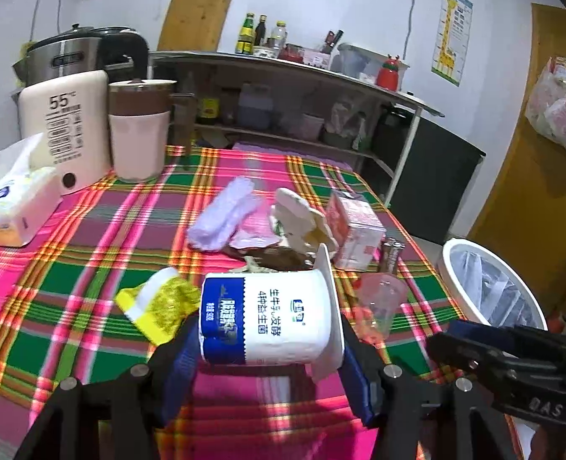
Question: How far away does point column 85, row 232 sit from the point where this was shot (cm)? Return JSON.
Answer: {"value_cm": 20.1}

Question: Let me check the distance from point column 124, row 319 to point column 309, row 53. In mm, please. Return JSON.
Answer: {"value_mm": 1245}

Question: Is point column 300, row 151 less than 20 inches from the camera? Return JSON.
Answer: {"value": false}

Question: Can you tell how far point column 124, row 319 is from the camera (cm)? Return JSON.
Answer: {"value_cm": 14.5}

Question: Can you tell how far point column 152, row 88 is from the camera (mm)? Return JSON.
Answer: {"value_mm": 246}

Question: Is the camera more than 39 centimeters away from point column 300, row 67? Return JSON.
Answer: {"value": true}

